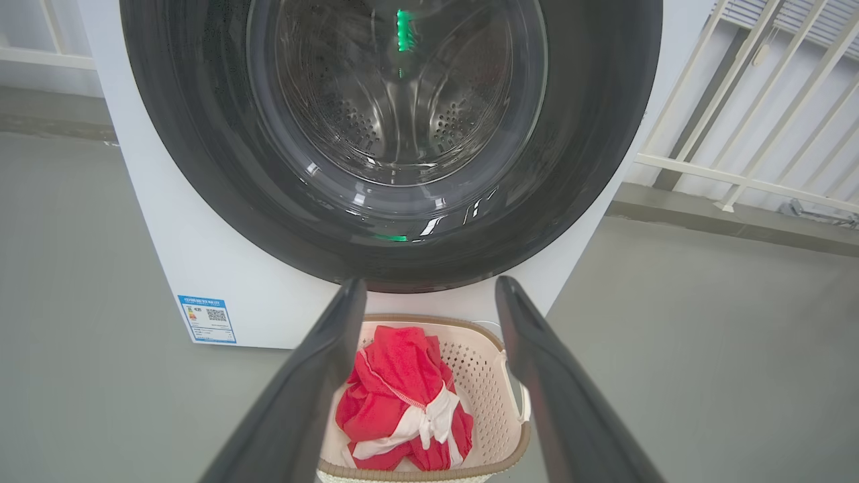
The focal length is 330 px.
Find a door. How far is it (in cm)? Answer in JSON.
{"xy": [570, 133], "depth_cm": 34.4}
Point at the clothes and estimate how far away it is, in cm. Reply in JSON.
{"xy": [396, 396], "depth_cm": 40.3}
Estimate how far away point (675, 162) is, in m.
1.39
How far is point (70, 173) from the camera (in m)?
0.86
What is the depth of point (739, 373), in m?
0.74
